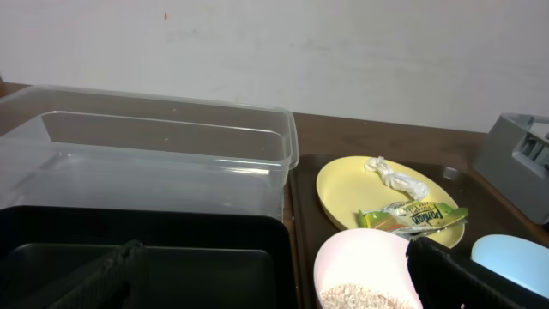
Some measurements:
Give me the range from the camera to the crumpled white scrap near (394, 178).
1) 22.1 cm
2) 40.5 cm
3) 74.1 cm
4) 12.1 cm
2
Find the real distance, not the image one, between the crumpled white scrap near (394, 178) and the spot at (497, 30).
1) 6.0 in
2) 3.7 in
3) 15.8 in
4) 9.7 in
3
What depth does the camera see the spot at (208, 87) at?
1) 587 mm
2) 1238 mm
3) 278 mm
1
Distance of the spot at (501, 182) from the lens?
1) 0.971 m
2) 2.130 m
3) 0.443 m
3
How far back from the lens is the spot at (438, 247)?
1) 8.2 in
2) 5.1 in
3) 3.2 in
3
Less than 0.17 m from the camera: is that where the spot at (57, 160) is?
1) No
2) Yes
1
